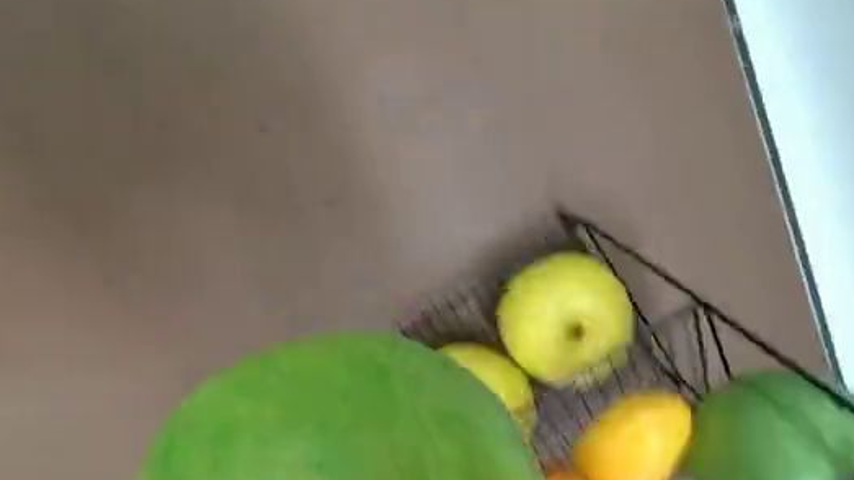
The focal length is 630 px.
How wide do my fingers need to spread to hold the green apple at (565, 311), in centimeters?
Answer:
around 10.6 cm
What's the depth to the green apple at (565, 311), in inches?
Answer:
around 19.6 in
